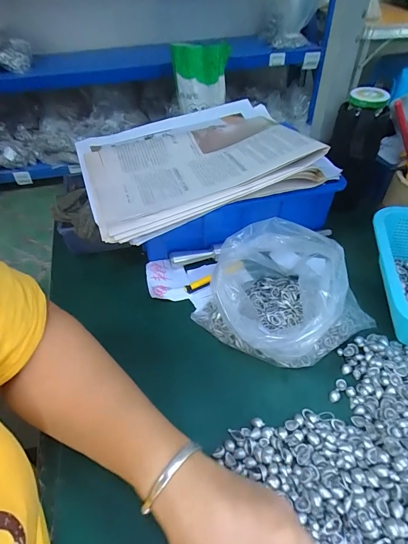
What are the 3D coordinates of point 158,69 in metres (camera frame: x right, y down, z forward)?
(-0.296, -1.314, 2.201)

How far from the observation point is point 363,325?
39.6 centimetres

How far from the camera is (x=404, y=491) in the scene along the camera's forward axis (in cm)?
27.1

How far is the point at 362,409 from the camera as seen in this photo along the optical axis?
330 millimetres

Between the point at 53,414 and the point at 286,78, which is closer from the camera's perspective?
the point at 53,414

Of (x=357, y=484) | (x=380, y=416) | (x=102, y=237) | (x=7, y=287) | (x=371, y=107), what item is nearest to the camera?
(x=7, y=287)

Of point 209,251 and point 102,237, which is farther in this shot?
point 209,251

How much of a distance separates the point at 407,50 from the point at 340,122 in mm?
1635

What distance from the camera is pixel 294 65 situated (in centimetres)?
160.3

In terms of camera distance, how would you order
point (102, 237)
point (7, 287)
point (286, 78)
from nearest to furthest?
point (7, 287) → point (102, 237) → point (286, 78)

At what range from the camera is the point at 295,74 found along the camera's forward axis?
1672mm

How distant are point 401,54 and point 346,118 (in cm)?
158.3

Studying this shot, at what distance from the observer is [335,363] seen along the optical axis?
0.368m

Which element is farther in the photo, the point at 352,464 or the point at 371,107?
the point at 371,107

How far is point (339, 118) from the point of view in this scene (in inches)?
18.30

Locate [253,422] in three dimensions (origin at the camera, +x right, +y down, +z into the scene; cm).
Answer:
(4.8, 14.4, 32.4)

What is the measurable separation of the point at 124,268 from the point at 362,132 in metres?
0.366

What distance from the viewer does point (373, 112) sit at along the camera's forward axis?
43.2cm

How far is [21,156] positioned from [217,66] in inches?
70.18

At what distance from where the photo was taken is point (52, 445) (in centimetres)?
31.8

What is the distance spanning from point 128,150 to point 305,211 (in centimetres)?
28.1

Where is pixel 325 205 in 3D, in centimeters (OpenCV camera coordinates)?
(17.3, -9.4, 48.2)

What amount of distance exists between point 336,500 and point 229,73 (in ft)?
5.970
